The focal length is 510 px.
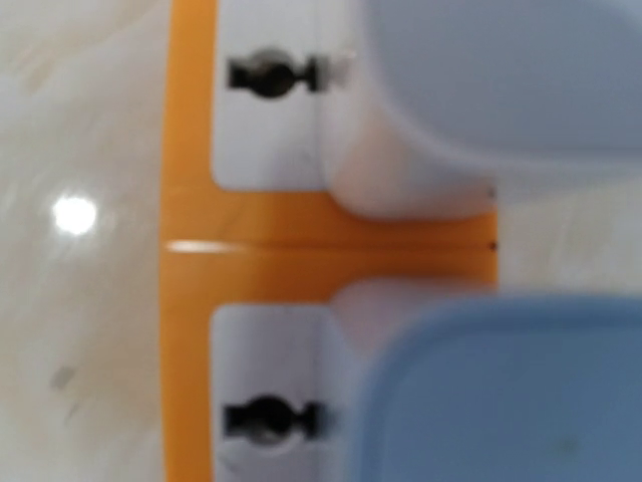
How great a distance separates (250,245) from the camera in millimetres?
71

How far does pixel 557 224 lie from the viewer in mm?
114

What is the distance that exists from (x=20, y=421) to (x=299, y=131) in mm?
82

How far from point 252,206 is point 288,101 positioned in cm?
1.6

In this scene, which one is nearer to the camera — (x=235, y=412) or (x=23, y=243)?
(x=235, y=412)

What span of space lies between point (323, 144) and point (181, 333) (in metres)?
0.033

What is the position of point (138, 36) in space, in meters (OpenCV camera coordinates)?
(-0.036, -0.042, 0.098)

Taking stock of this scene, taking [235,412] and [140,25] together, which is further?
[140,25]

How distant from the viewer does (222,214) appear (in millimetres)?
70

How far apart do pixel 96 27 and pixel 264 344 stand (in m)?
0.074

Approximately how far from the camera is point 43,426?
0.312ft

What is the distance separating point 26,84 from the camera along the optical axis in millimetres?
94

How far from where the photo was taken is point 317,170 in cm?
7.2

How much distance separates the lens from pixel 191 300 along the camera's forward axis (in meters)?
0.070

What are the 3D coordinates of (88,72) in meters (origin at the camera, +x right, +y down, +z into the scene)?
(-0.046, -0.034, 0.096)

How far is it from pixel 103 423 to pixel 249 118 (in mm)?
70

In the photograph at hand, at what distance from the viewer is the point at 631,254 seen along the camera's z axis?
11.8 centimetres

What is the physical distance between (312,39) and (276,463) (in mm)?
61

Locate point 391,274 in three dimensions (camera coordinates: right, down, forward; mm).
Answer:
(11, 5, 75)

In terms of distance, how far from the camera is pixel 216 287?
7.0 cm

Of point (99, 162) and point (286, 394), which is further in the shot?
point (99, 162)
